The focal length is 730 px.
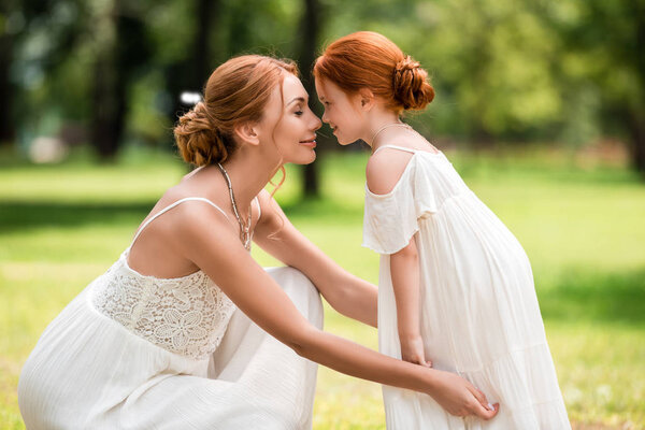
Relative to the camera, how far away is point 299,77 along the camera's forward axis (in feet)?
10.0

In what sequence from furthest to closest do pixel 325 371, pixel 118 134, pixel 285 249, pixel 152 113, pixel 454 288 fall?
pixel 152 113, pixel 118 134, pixel 325 371, pixel 285 249, pixel 454 288

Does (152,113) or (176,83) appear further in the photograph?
(152,113)

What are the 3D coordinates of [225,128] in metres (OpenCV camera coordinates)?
(-0.38, -0.34, 2.83)

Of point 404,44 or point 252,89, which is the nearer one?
point 252,89

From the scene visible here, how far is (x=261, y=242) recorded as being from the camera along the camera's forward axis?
3.46 m

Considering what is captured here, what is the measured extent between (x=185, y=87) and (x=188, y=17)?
390 centimetres

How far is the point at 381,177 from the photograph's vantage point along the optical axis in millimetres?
2686

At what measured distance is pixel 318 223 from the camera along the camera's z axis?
1541cm

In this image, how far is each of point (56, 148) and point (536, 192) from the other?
158 feet

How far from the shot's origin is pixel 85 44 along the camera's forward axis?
3403 cm

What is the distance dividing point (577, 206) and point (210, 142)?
1999 centimetres

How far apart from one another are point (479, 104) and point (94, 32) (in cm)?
1721

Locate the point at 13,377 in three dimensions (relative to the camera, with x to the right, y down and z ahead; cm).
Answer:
(-206, 109, 486)

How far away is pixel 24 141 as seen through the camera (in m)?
71.6

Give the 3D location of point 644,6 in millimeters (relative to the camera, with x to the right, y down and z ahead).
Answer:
(4676, -3021, 10562)

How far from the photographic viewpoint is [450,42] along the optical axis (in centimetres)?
3191

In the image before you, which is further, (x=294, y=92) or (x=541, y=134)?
(x=541, y=134)

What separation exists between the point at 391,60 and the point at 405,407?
1334 mm

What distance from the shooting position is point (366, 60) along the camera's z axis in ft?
9.21

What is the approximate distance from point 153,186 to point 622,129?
34475 mm

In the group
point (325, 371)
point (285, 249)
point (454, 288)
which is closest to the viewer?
point (454, 288)

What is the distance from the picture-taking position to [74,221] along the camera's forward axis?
48.5ft
